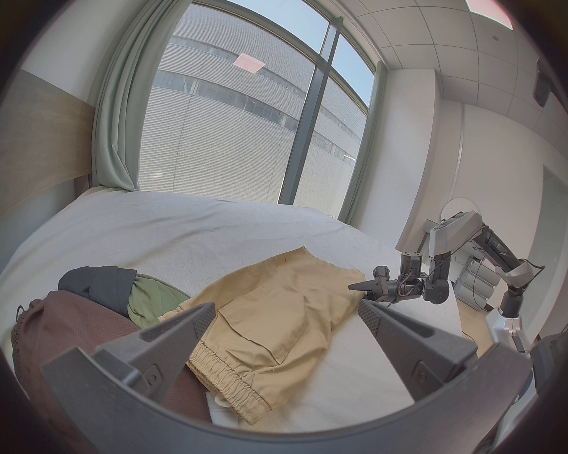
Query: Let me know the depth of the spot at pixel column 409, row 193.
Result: The camera is separated from the spot at pixel column 409, row 193 by 155 cm.
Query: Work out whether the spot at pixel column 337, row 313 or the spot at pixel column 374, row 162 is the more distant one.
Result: Comparing the spot at pixel column 337, row 313 with the spot at pixel column 374, row 162, the object at greater depth is the spot at pixel column 374, row 162.
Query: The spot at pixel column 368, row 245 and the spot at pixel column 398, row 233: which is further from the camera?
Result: Of the pair the spot at pixel column 368, row 245 and the spot at pixel column 398, row 233, the one farther out is the spot at pixel column 398, row 233.
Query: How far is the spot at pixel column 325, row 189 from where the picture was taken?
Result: From where the picture was taken, the spot at pixel column 325, row 189 is about 186 cm away.
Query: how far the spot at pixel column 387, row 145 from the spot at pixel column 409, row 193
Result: The Euclidean distance from the spot at pixel column 387, row 145 to the spot at pixel column 409, row 193 measures 70 cm.
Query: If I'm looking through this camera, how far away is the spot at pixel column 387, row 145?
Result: The spot at pixel column 387, row 145 lies at roughly 165 cm from the camera.
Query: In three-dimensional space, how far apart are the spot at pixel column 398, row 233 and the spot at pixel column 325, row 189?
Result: A straight line from the spot at pixel column 398, row 233 to the spot at pixel column 325, row 189 would be 111 cm long.
